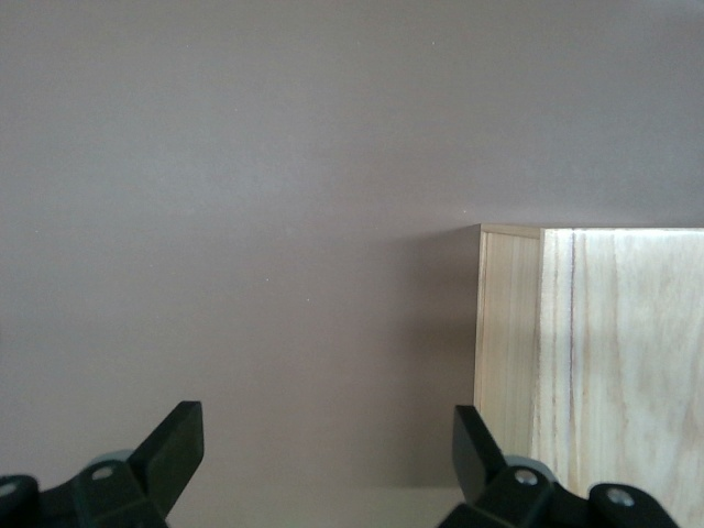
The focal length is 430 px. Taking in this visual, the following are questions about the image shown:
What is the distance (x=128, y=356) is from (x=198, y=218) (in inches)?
9.25

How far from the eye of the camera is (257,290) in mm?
621

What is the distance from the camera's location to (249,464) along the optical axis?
2.139 feet

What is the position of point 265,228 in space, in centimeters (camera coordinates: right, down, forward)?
(-12.8, -5.8, 61.1)

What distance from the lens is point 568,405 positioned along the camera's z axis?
42.3 cm

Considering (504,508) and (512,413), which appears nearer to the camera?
(504,508)

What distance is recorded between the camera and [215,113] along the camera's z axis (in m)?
0.591

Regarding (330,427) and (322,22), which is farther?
(330,427)

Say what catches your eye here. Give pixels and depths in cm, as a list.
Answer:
- box [594,352]: 41.8 cm

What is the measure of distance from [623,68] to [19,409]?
39.73 inches

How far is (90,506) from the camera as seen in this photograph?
0.095 meters

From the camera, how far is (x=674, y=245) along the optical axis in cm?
40.5

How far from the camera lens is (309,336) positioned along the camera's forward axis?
2.064 feet

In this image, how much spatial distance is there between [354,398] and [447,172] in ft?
1.176

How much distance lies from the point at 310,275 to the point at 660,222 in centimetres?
51.2

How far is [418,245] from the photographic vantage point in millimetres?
614

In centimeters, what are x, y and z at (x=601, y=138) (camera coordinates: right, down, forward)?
(34.7, -18.5, 59.7)

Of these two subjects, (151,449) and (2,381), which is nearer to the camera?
(151,449)
